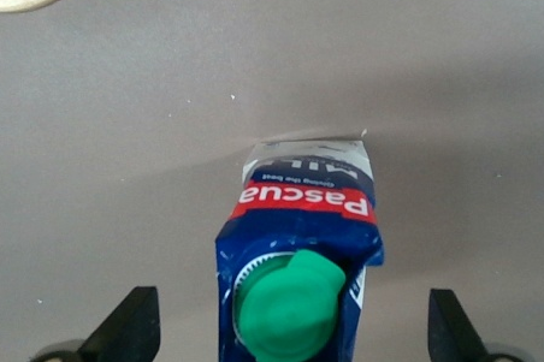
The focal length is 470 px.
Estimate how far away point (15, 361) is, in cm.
34.9
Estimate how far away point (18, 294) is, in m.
0.340
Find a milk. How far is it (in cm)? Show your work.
Position in the image: (301, 268)
Edges: (218, 280), (364, 285)
Size in the image = sqrt((364 - 218)**2 + (285 - 280)**2) = 146 px
True size ~ 4.7 cm
Distance from the camera = focal length * true size / size in the image = 470 * 4.7 / 146 = 15.1 cm
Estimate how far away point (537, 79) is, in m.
0.326
